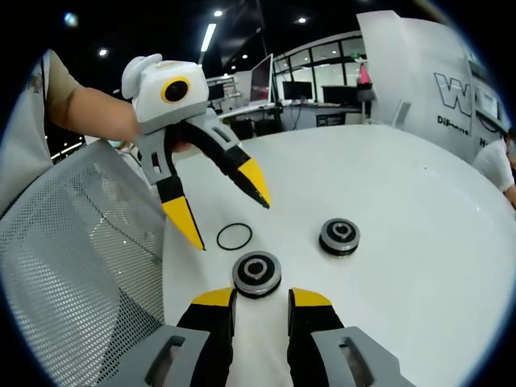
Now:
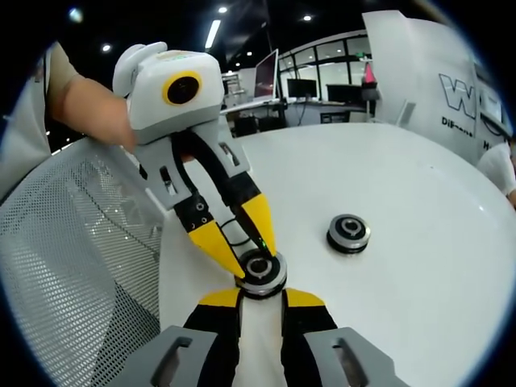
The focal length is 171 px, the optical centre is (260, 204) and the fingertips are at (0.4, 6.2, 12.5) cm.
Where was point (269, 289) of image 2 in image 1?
[264, 289]
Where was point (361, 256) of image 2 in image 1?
[352, 258]
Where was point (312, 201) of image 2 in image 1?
[305, 205]
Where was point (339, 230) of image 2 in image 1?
[330, 233]
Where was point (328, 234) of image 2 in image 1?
[320, 237]
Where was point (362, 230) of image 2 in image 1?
[352, 233]
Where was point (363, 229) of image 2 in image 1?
[353, 232]
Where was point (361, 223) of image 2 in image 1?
[351, 227]
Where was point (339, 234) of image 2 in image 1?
[330, 237]
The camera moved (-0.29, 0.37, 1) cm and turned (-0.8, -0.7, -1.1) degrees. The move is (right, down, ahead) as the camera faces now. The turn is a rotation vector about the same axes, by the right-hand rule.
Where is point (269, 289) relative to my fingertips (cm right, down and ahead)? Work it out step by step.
Match in image 1: (264, 289)
Lens distortion: small
With the camera's turn undone = (264, 289) rotated by (0.8, 0.7, 1.1) degrees = (264, 286)
Disparity in x = 264 − 269 = -5 px, too small to triangulate
Depth by eye ≈ 11.0 cm
Right of the camera ≈ 0.6 cm
Down from the camera ≈ 6.0 cm
From the fingertips = (right, down, depth) − fingertips = (0.6, 6.0, 11.0) − (0.4, 6.2, 12.5) = (0.2, -0.2, -1.5) cm
Would closing now pinch that exact spot? yes
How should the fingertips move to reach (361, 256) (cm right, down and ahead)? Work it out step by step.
Match in image 1: (352, 258)
Lens distortion: too large to triangulate
Depth by eye ≈ 13.5 cm
Right of the camera ≈ 9.6 cm
Down from the camera ≈ 4.9 cm
From the fingertips = (right, down, depth) − fingertips = (9.6, 4.9, 13.5) − (0.4, 6.2, 12.5) = (9.2, -1.3, 1.0) cm
Would closing now pinch that exact spot? no
